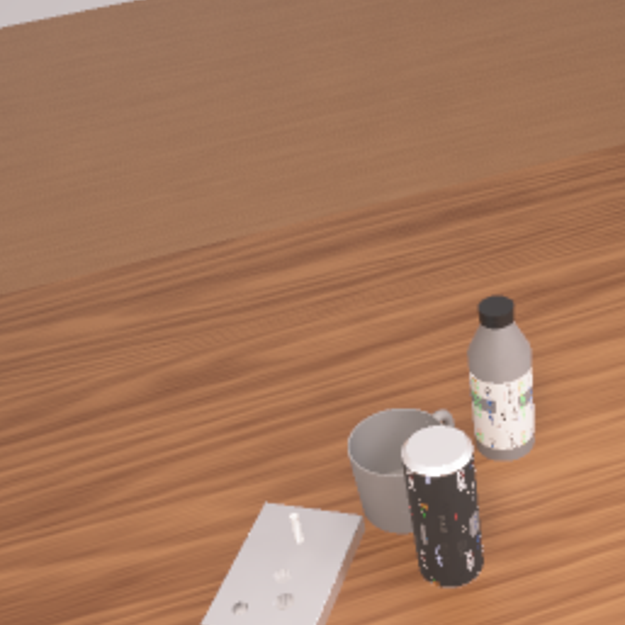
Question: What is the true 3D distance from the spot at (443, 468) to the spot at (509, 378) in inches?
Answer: 6

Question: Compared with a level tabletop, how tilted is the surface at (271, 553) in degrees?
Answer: 0

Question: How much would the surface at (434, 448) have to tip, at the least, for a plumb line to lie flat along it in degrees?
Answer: 90

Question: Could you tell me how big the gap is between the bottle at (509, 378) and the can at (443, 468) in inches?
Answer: 4

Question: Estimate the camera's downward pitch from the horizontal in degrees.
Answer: 34

